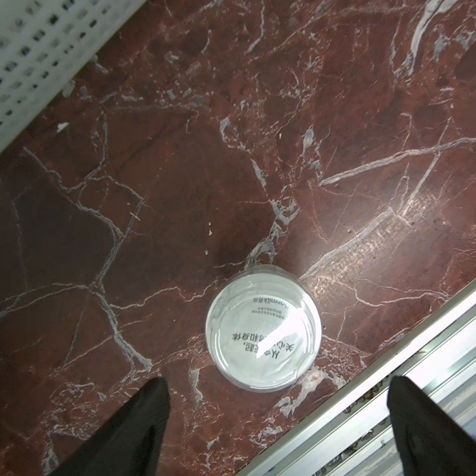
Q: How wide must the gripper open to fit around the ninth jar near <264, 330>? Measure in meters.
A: 0.071 m
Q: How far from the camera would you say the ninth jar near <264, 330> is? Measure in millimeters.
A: 167 mm
